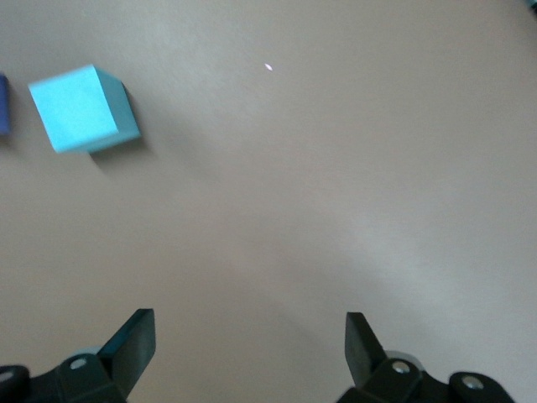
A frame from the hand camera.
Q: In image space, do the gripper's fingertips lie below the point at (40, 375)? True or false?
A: False.
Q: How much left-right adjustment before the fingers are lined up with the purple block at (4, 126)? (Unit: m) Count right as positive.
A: -0.268
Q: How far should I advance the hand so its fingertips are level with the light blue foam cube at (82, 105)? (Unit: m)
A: 0.136
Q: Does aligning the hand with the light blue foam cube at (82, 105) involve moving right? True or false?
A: False.
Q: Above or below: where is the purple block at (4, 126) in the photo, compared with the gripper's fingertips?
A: Above.
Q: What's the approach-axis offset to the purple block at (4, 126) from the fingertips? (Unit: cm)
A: 18.4
